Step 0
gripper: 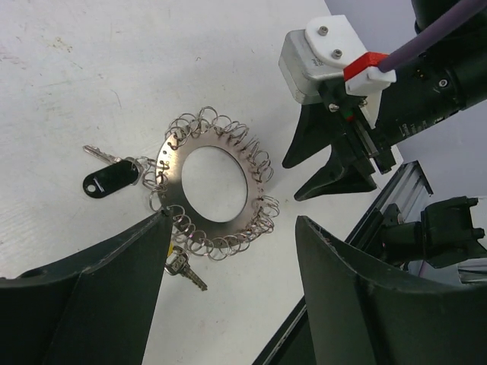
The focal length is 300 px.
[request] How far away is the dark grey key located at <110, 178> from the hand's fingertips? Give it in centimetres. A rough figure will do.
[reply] 15 cm.
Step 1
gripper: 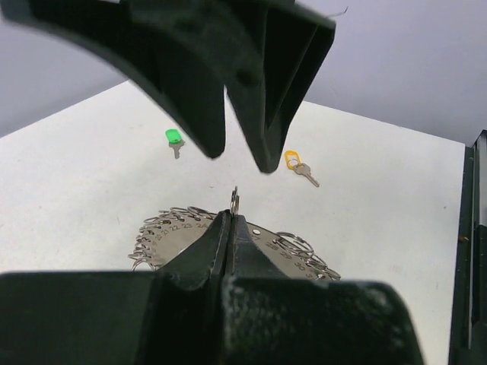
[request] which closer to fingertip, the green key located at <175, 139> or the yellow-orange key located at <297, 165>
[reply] The yellow-orange key.
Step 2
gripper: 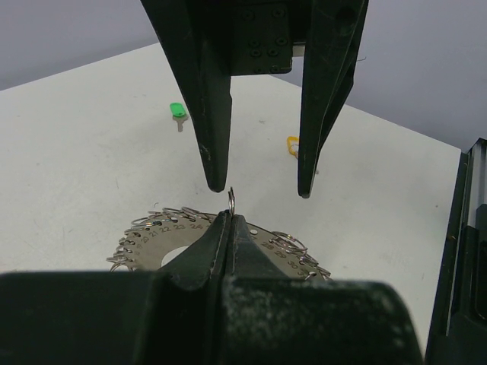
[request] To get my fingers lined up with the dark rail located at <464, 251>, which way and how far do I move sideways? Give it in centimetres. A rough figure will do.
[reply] Right 28 cm.
